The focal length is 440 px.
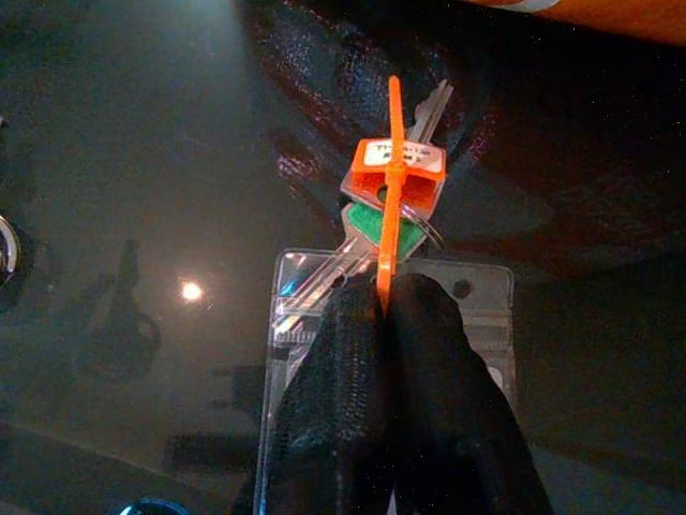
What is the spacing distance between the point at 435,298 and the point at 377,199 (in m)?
0.045

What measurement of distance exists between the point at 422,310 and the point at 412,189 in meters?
0.055

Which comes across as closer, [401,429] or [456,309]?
[401,429]

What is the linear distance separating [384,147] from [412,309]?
5.7cm

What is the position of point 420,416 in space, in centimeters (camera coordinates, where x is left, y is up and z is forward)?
(-1.1, -2.3, 6.0)

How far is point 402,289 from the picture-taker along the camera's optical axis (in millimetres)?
88

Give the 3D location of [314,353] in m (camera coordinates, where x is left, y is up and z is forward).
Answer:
(0.005, -0.016, 0.070)

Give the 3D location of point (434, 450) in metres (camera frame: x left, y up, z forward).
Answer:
(-0.012, -0.026, 0.057)

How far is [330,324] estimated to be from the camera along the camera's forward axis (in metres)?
0.076

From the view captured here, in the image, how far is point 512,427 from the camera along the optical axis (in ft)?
0.201

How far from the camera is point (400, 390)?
66mm

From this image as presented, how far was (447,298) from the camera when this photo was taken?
86mm

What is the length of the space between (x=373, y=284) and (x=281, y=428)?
4.4 centimetres

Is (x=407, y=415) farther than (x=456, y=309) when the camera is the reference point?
No

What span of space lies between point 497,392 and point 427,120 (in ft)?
0.319

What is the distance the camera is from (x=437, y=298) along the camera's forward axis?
0.271ft

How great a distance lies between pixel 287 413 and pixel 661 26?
139 mm

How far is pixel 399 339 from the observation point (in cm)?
7.3

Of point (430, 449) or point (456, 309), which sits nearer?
point (430, 449)

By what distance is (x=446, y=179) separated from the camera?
0.127 metres

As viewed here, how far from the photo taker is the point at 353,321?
7.3 centimetres
